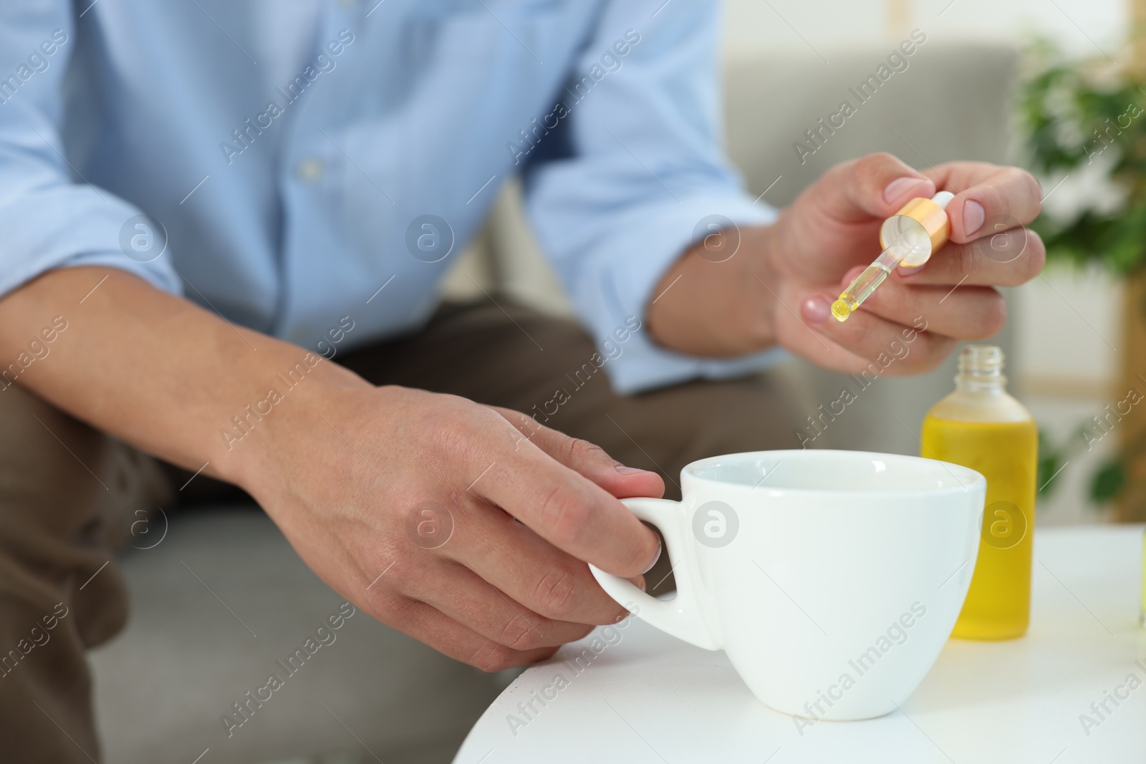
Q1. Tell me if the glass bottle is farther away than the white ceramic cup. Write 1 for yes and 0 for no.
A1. 1

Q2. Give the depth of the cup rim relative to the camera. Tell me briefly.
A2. The depth is 526 millimetres.

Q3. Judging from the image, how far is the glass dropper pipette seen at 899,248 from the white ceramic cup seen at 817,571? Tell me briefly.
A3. About 146 millimetres apart.

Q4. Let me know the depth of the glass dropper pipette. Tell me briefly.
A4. Estimated at 558 millimetres.

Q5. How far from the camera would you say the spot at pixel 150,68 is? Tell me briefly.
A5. It's 836 millimetres away.

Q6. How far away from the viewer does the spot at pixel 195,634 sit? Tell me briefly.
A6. About 825 millimetres.

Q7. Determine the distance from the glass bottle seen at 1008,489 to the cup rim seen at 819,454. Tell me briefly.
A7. About 89 millimetres, straight-line.

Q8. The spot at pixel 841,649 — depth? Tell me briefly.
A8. 481 millimetres, roughly.

